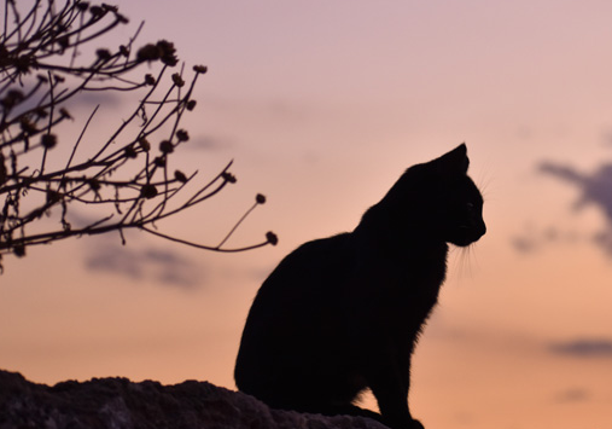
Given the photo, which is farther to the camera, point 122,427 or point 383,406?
point 383,406

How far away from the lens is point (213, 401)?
3.76 meters

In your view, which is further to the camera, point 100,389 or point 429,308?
point 429,308

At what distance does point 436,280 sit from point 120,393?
2.88 meters

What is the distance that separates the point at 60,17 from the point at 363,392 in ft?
11.0

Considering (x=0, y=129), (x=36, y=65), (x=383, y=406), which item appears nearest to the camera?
(x=0, y=129)

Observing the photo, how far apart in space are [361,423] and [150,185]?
1.53m

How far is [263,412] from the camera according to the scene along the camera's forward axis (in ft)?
12.6

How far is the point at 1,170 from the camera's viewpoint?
11.2 feet

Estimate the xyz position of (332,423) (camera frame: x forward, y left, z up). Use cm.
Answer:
(421, -12, -93)

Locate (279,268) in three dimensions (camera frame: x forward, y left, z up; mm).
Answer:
(6247, 175, -359)

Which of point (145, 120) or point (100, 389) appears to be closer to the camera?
point (100, 389)

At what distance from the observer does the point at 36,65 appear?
3.78 m

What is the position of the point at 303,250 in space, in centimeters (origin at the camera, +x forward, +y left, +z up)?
(630, 2, -24)

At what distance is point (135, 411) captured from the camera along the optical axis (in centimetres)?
352

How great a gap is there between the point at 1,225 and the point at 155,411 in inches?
37.4

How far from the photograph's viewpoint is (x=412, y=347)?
237 inches

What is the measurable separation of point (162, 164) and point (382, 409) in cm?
245

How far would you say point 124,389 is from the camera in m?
3.58

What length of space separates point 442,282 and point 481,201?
1.91 feet

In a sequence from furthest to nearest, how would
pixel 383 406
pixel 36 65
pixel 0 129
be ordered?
pixel 383 406
pixel 36 65
pixel 0 129

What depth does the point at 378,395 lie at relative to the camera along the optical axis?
5588 millimetres

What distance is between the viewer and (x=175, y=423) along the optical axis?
358cm
